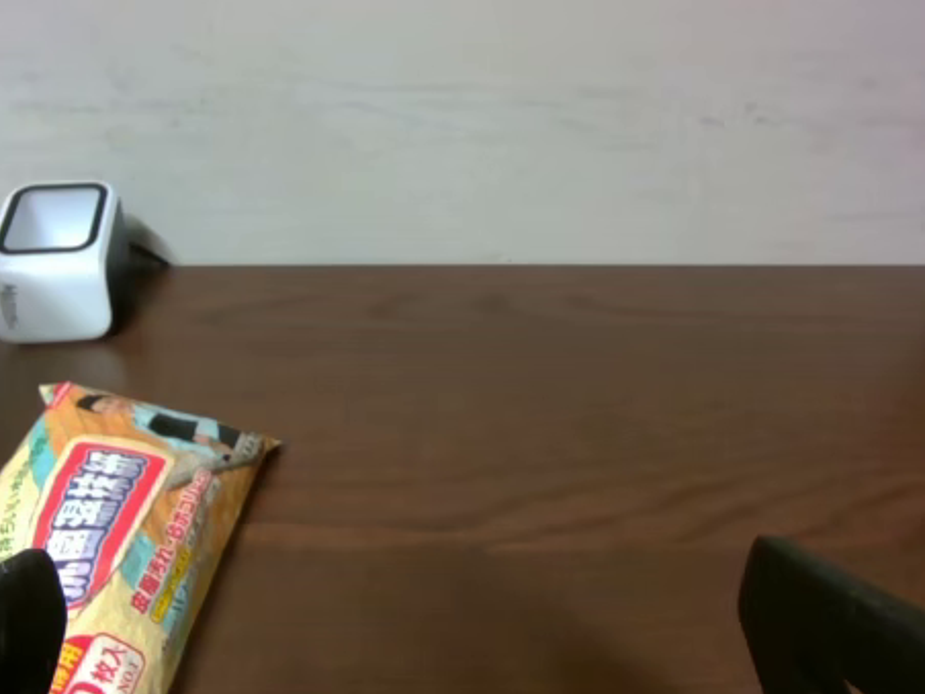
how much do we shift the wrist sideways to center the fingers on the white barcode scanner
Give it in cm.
Estimate: 23.7 cm left.
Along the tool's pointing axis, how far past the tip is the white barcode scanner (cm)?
Looks like 37.3 cm.
